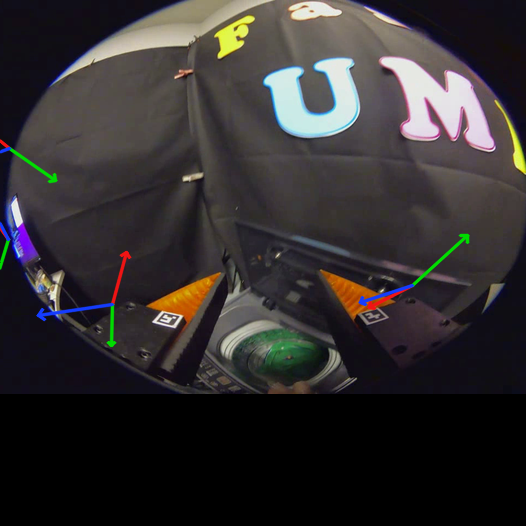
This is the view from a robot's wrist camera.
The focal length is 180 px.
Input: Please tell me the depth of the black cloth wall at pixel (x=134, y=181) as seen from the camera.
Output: approx. 0.719 m
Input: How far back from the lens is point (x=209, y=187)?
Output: approx. 0.938 m
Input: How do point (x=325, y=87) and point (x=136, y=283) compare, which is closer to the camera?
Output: point (x=325, y=87)
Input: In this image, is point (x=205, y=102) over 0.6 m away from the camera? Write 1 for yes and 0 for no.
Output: 1
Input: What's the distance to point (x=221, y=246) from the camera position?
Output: approx. 1.074 m
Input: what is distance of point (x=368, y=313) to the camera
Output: approx. 0.062 m
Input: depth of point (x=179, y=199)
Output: approx. 0.902 m
